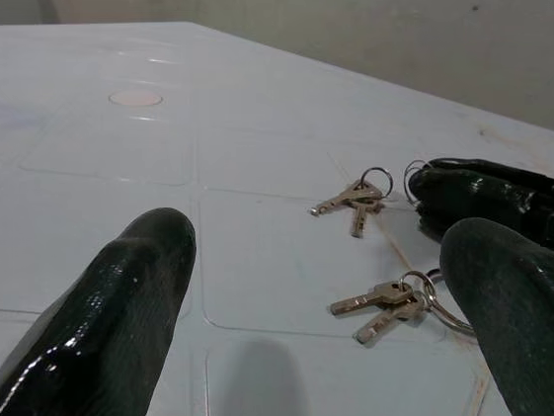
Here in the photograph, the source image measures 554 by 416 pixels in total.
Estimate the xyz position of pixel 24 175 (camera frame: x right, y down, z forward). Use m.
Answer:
(-0.149, -0.019, 0.241)

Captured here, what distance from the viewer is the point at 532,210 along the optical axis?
0.685 feet

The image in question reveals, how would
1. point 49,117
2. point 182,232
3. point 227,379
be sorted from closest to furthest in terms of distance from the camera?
point 182,232 < point 227,379 < point 49,117

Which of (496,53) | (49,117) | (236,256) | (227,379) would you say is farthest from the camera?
(496,53)

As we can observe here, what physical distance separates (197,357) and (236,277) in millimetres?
45

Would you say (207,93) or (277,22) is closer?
(207,93)

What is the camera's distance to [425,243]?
0.235 metres

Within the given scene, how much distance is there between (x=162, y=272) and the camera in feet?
0.264

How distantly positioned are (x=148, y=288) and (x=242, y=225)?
0.149 metres

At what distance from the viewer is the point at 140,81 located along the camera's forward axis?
1.440ft

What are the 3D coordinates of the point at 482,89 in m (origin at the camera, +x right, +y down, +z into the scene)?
(0.438, -0.253, 0.833)

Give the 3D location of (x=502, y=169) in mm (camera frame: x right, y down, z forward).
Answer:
(136, -23, 237)

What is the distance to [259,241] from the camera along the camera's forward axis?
0.693 feet

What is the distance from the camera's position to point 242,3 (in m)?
0.951

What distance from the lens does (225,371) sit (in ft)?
0.476

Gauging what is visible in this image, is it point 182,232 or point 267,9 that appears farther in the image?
point 267,9

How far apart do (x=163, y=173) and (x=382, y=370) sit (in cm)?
17.5

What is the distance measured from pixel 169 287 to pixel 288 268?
4.55 inches

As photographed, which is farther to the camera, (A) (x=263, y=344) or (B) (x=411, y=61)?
(B) (x=411, y=61)

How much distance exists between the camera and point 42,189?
0.230 m

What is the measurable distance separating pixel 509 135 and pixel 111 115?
0.454 metres

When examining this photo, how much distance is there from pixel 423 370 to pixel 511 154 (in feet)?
1.143

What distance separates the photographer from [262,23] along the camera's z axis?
3.091 ft
